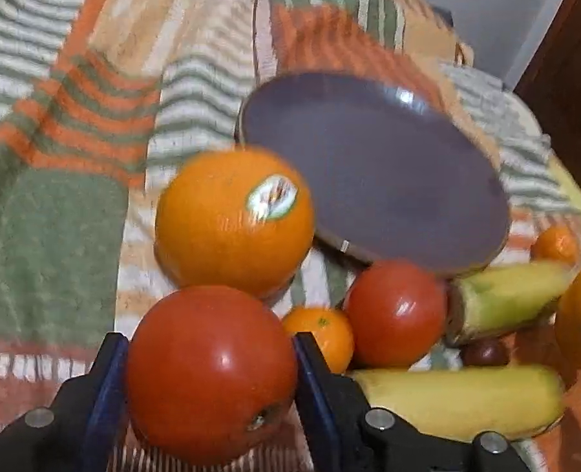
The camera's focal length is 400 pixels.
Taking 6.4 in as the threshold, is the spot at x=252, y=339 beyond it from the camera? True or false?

false

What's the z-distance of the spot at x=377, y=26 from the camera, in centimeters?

44.8 cm

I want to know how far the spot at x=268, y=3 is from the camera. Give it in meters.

0.385 m

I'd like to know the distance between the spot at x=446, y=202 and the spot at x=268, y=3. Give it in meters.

0.293 m

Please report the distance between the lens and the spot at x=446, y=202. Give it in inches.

9.9 in

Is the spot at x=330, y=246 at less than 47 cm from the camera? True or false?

true

